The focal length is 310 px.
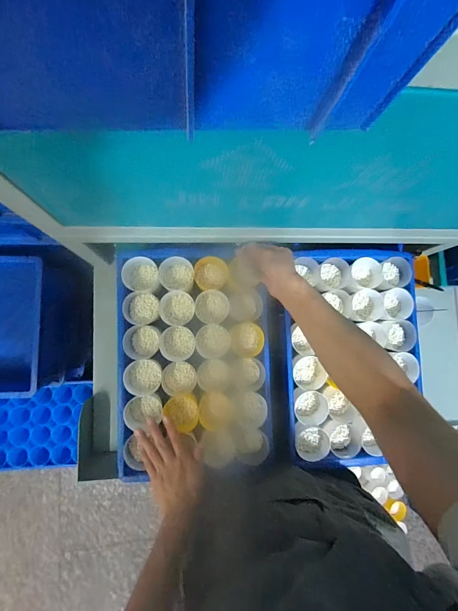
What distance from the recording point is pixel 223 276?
0.60 metres

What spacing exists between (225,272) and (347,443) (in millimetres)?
411

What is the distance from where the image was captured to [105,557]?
123.4 centimetres

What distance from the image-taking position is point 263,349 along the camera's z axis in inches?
22.90

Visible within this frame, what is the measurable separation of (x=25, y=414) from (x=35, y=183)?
3.065 ft

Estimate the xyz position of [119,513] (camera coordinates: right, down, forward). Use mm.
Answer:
(-411, 780, 1172)

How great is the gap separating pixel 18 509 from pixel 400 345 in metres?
1.41

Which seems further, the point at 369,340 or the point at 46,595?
the point at 46,595

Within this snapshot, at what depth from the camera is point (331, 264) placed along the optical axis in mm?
640

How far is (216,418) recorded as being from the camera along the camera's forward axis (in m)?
0.59

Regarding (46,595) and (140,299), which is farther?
(46,595)

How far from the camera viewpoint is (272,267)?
0.50m

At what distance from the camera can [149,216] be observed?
1.445 feet

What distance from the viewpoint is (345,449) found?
614mm

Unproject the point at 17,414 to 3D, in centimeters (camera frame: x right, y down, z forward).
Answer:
(-67.3, 34.6, 99.6)

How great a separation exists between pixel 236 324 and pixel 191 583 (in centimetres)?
38.6

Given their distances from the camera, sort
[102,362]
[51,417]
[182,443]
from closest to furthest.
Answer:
[182,443] < [102,362] < [51,417]

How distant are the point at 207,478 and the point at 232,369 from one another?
0.19 m

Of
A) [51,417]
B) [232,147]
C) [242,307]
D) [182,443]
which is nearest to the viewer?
[232,147]

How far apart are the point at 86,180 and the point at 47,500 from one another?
1.31 metres

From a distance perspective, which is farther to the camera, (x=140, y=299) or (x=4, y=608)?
(x=4, y=608)

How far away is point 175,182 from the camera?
35.5 centimetres

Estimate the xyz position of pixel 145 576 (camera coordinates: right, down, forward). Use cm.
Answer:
(-10.8, 35.0, 40.4)
